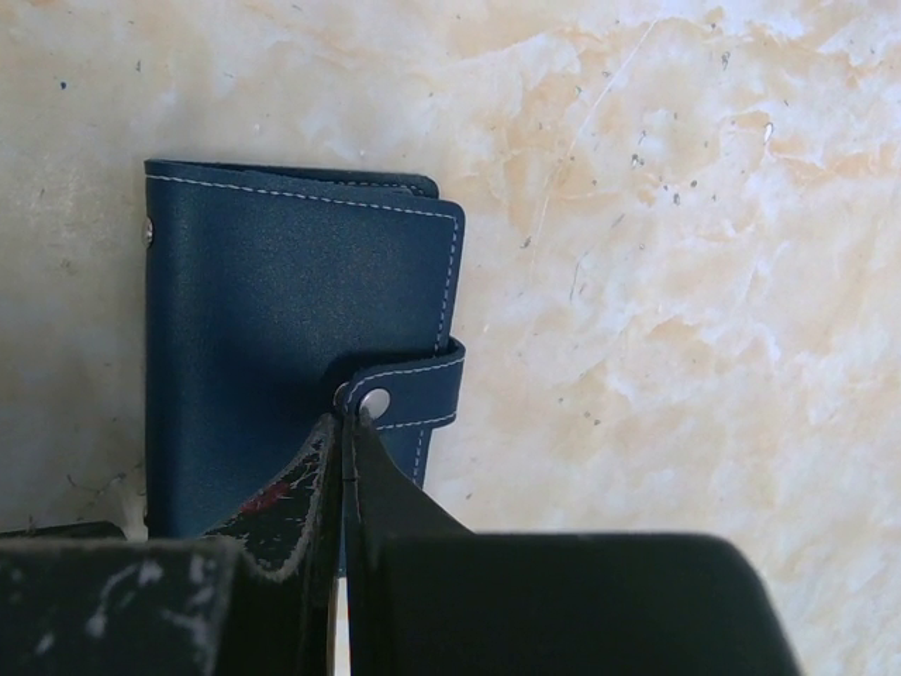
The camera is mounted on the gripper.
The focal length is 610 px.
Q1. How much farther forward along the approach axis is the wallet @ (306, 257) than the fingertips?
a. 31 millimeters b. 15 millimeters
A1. a. 31 millimeters

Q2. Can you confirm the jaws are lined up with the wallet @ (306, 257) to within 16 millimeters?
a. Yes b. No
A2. b. No

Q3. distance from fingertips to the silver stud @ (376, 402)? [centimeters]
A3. 1.1 centimeters

